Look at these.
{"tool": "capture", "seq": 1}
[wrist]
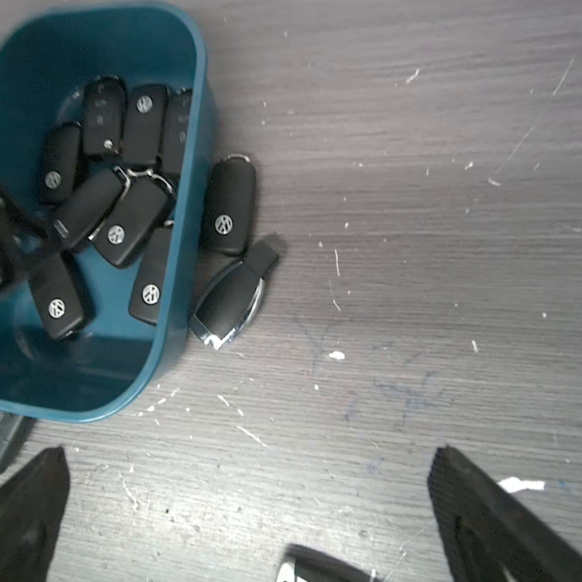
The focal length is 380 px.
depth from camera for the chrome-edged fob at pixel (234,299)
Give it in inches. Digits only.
9.8
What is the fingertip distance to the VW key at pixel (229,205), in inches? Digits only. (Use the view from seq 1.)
7.3
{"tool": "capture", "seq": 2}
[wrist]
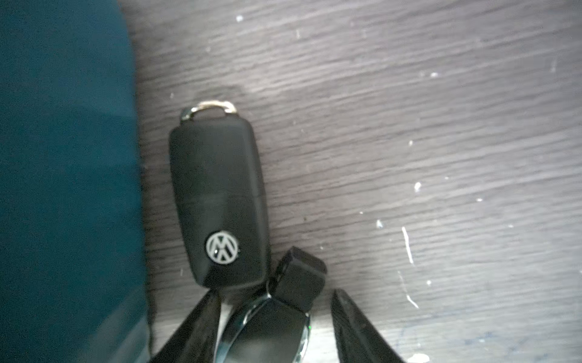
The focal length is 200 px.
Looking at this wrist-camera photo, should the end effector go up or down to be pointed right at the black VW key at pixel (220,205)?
up
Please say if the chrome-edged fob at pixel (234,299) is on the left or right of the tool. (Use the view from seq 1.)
left
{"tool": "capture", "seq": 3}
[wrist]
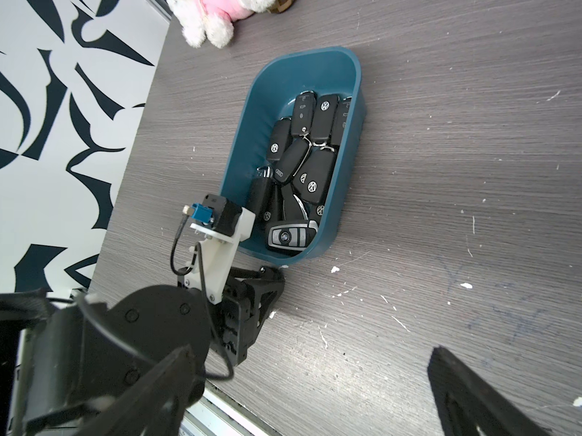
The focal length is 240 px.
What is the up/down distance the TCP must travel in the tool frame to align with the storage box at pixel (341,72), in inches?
up: 4.1
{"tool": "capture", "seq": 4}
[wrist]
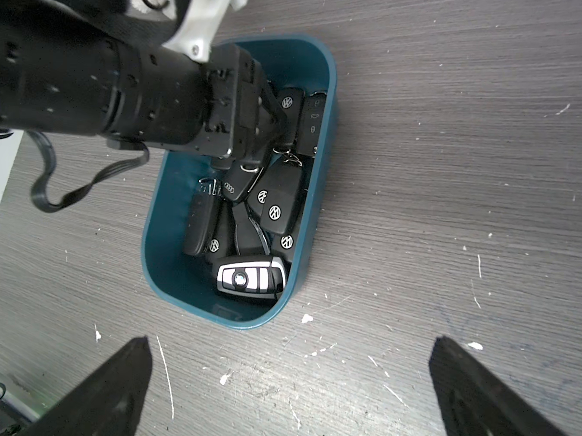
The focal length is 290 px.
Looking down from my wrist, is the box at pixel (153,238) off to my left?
Yes.
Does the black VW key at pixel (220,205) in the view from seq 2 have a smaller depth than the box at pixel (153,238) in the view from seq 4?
Yes.
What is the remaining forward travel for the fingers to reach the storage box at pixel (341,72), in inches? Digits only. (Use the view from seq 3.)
11.3
